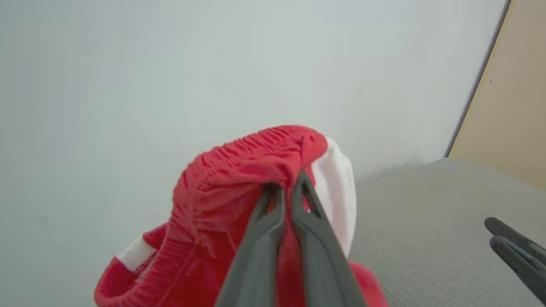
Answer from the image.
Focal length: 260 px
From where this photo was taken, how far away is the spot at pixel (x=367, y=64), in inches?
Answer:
about 29.7 in
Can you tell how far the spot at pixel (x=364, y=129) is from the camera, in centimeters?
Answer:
about 87.5 cm
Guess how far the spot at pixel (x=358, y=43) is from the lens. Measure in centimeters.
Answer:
about 69.7 cm
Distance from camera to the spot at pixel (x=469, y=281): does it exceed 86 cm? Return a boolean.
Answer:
false
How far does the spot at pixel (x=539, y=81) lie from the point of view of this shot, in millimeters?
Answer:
about 1097 mm
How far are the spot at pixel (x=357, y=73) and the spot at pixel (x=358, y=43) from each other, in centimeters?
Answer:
about 8.2 cm
